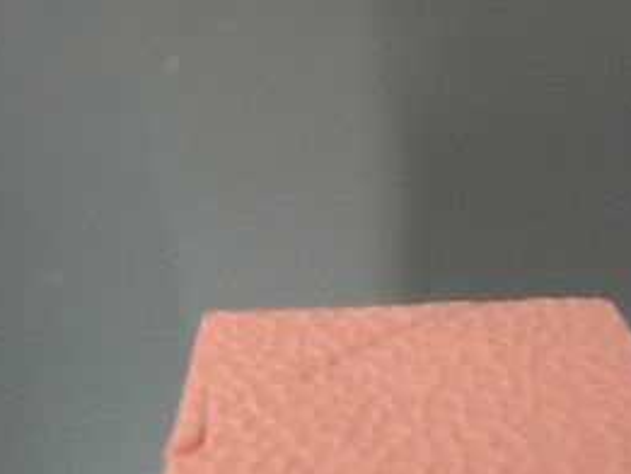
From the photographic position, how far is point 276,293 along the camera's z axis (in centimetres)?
24.0

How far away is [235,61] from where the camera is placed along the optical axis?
233 mm

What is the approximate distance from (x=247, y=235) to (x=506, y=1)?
0.072m

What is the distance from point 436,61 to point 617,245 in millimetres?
54

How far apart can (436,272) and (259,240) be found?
38 millimetres

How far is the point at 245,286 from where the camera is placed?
0.787ft

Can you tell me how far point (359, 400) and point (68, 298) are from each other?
13.5 cm

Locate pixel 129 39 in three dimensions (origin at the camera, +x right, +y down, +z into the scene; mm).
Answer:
(-38, -41, 233)

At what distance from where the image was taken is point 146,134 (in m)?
0.236

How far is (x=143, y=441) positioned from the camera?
0.246 meters

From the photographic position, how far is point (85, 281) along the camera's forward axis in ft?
0.790

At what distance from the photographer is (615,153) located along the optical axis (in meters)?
0.233

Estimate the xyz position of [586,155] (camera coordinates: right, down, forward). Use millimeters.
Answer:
(57, -17, 233)

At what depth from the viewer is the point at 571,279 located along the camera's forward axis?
0.779 feet

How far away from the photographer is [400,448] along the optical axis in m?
0.110

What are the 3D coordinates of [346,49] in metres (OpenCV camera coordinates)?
(0.007, -0.039, 0.232)

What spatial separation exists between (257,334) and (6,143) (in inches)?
4.81

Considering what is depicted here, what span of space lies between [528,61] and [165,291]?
0.090 metres
